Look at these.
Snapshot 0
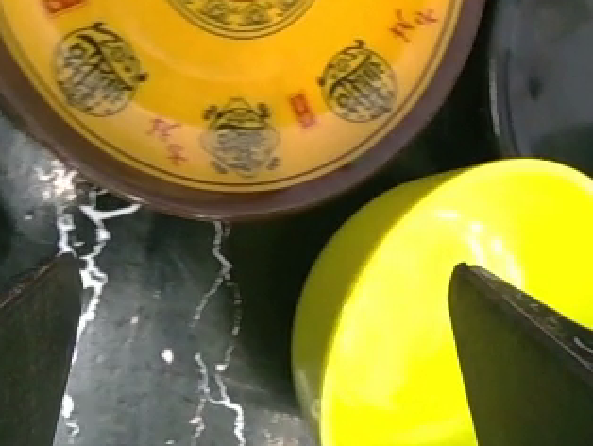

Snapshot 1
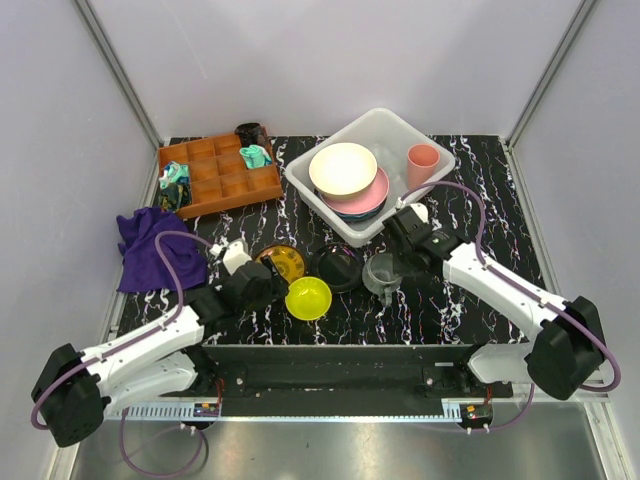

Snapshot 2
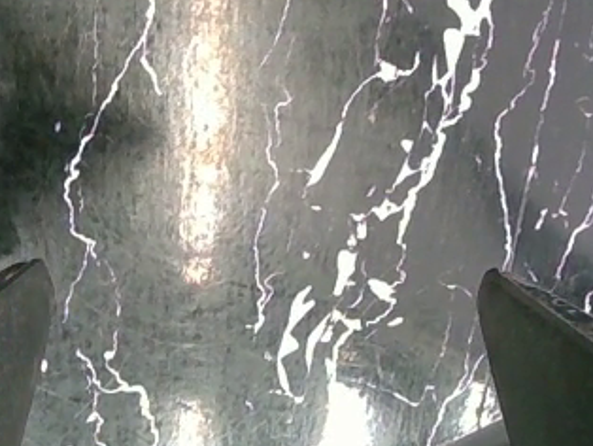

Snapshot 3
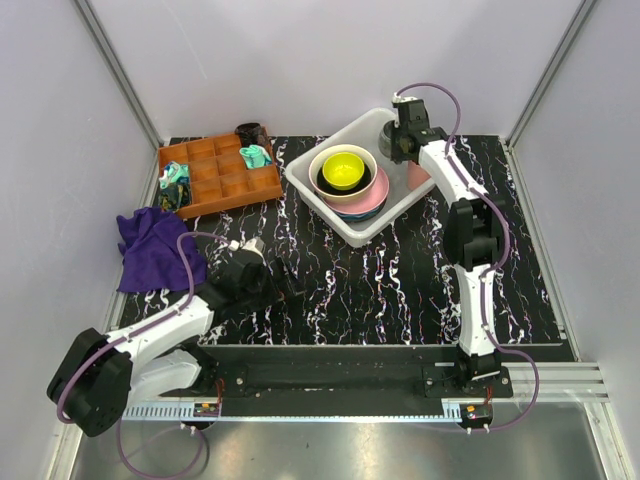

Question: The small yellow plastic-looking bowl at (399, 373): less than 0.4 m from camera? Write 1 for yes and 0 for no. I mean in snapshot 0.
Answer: 1

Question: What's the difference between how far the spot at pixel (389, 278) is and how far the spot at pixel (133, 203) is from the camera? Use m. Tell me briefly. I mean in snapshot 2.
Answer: It's 0.067 m farther away.

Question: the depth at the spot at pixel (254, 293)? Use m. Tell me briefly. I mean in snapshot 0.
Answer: 0.221 m from the camera.

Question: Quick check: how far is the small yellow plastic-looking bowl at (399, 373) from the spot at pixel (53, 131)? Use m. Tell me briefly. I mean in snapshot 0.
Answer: My estimate is 0.137 m.

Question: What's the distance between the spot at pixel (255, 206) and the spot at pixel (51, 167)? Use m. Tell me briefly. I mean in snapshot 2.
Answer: About 0.057 m.

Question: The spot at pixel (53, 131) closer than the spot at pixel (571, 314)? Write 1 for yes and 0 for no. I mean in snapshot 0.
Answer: 1

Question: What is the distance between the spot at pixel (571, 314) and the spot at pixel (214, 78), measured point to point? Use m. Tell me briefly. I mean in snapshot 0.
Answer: I'd say 0.135 m.

